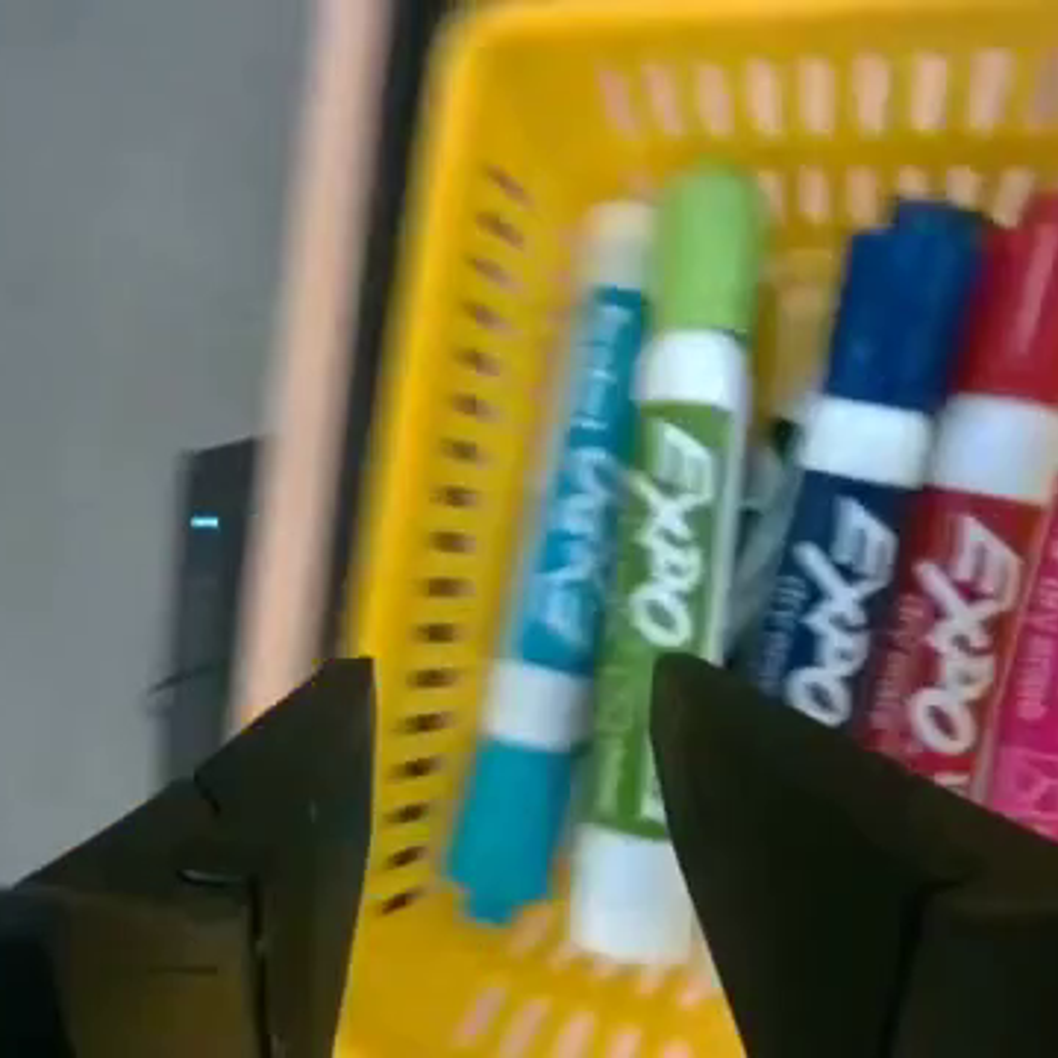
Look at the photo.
The green cap measures 1.6 cm across.
Along the camera's viewing axis, the pink marker at pixel (1047, 774) is 12.3 cm out.
